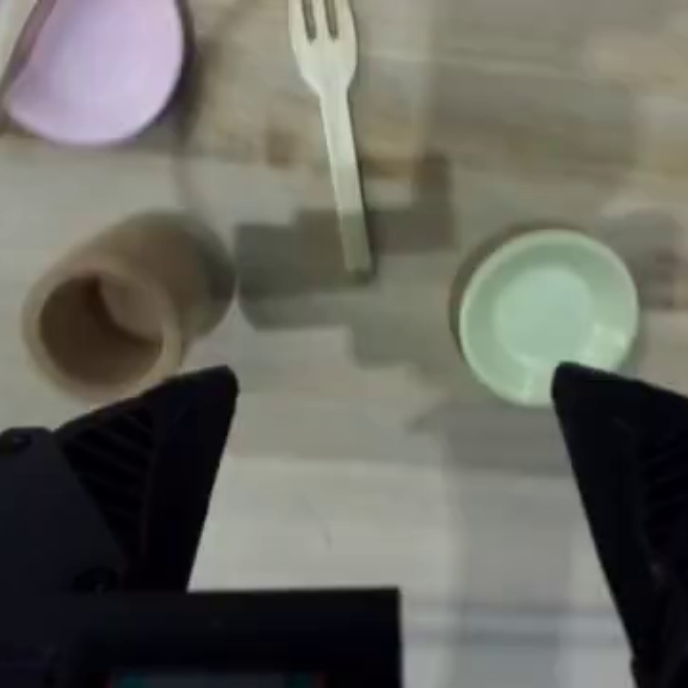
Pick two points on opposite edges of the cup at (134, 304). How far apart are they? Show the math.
Real size ≈ 7.3 cm
Opposite edges: (30, 356), (205, 269)
Size in the image = √((205 - 30)² + (356 - 269)²) = 195 px
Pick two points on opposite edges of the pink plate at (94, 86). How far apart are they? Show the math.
Real size ≈ 6.0 cm
Opposite edges: (20, 72), (178, 72)
Size in the image = 178 - 20 = 158 px
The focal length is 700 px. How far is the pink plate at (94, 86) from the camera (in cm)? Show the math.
Depth = focal length × real size / size in the image = 700 × 6.0 / 158 = 26.6 cm
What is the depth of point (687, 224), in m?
0.31
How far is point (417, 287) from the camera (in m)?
0.31
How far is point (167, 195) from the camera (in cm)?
29.2
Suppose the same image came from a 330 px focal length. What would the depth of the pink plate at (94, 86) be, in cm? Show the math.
Depth = focal length × real size / size in the image = 330 × 6.0 / 158 = 12.5 cm
